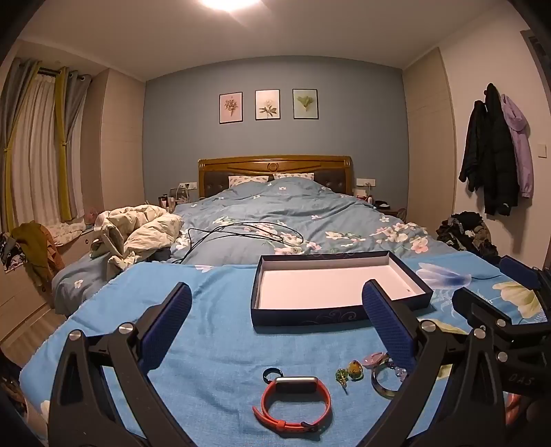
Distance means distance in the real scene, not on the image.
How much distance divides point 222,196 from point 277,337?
75.14 inches

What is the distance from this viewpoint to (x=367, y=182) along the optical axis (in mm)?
2437

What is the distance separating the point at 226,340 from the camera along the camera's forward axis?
0.808ft

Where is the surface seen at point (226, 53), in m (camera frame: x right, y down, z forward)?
(-0.608, -2.076, 1.921)

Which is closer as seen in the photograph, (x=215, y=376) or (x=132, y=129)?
(x=215, y=376)

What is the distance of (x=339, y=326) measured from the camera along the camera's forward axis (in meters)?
0.271

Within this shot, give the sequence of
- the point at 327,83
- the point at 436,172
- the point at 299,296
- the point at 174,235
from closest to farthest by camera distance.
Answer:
1. the point at 299,296
2. the point at 174,235
3. the point at 436,172
4. the point at 327,83

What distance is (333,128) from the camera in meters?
2.300

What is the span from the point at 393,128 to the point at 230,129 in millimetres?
2060

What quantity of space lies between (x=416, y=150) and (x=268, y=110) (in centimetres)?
190.2

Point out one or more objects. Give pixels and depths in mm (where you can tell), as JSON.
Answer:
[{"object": "bangle", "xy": [382, 390]}, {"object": "black cable", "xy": [240, 233]}, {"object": "small dark ring", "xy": [271, 374]}, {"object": "orange band", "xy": [293, 402]}, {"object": "bed", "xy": [293, 213], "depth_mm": 1312}, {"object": "yellow charm", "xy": [355, 369], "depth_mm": 185}]

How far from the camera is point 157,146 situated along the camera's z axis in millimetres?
2444

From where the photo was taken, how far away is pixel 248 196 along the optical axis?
1.989 m

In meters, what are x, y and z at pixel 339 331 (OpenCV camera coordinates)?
(0.088, 0.153, 0.261)

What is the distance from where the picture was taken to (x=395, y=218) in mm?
1115

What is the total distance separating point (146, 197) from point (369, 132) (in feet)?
10.256

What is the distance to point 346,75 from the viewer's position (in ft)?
6.867

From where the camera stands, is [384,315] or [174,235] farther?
[174,235]
